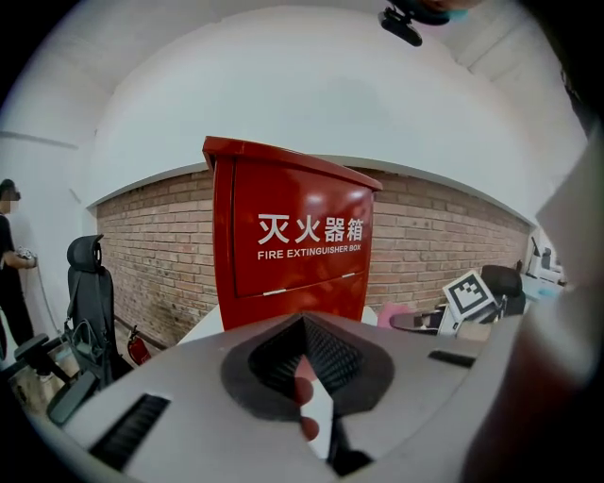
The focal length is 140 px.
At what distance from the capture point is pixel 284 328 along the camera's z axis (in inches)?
3.42

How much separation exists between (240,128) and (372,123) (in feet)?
1.788

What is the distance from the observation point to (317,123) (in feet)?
1.505

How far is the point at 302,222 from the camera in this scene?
0.224 metres

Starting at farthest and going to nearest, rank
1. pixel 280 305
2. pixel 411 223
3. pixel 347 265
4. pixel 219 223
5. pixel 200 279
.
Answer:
pixel 200 279 → pixel 411 223 → pixel 347 265 → pixel 280 305 → pixel 219 223

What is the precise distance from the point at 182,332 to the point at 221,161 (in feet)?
4.279

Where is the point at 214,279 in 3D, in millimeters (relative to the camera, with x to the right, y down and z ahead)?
(-477, 210, 709)

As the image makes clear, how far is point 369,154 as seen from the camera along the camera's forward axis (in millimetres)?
470

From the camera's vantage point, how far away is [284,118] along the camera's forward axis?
0.460 metres

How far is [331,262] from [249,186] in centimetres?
19.3

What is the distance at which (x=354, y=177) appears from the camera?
0.256m

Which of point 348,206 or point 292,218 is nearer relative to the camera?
point 292,218

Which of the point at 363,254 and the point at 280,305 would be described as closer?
the point at 280,305

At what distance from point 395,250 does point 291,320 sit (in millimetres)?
749

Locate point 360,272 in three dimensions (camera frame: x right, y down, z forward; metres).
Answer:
(0.142, 0.071, 0.316)

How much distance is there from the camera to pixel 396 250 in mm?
656

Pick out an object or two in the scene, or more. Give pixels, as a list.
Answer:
- person (10,264)
- chair (85,282)

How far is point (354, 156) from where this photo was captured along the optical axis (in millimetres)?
473
